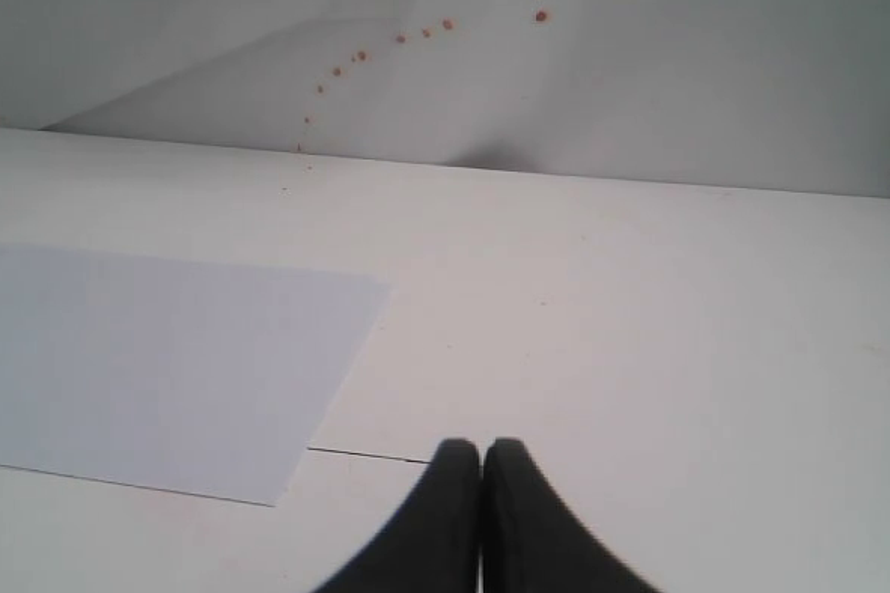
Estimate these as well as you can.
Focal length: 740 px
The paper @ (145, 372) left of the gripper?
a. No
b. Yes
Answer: b
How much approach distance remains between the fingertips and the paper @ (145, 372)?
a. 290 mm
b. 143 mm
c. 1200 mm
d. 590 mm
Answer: a
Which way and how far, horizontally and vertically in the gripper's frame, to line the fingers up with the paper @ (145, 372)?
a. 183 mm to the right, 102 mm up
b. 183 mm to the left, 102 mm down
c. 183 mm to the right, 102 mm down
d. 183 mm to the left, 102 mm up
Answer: b
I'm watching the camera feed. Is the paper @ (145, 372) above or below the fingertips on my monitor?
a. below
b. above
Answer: b
